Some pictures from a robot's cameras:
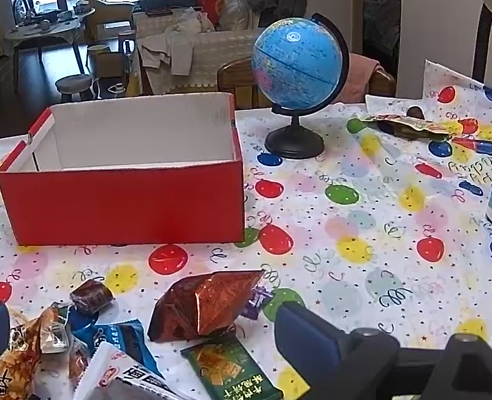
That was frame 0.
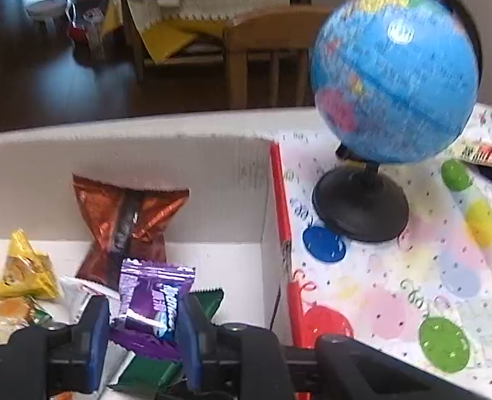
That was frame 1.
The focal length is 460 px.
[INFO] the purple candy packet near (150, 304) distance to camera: 141 mm
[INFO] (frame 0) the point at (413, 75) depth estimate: 1348 mm
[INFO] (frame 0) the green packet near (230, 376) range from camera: 366 mm
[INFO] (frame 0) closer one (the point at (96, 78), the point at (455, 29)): the point at (455, 29)
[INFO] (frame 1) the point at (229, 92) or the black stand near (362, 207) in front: the black stand near (362, 207)
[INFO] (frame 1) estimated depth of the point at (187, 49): 2013 mm
